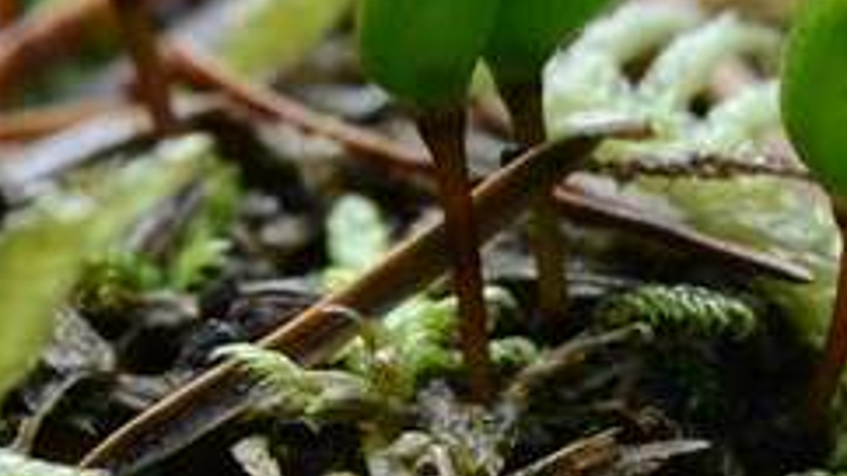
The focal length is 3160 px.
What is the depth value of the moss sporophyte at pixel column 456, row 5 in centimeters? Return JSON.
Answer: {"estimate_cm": 5.1}
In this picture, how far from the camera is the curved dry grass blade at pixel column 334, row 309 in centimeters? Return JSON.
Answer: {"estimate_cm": 5.4}
